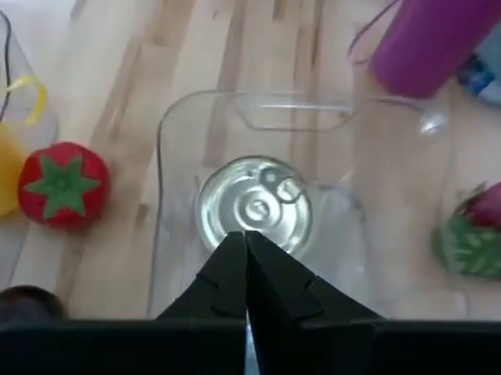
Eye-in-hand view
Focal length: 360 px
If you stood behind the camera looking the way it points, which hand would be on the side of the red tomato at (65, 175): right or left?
Left.

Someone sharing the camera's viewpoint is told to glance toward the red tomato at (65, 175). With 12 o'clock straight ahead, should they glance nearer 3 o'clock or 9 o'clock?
9 o'clock.

